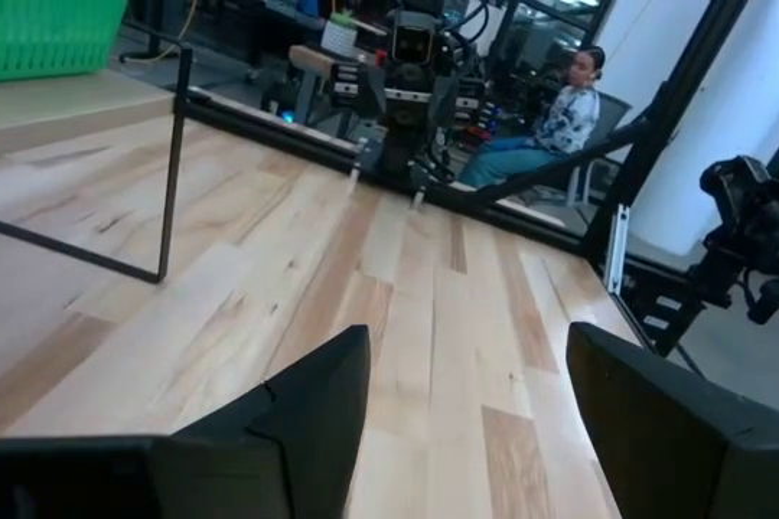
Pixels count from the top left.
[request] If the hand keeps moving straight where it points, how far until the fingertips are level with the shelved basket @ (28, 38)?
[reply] The shelved basket @ (28, 38) is 144 mm ahead.
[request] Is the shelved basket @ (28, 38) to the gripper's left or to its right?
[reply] Easy: left.
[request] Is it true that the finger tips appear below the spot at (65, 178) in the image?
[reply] Yes.
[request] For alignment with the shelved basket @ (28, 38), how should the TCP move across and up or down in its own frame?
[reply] Move 198 mm left and 81 mm up.
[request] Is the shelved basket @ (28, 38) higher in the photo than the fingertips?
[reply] Yes.
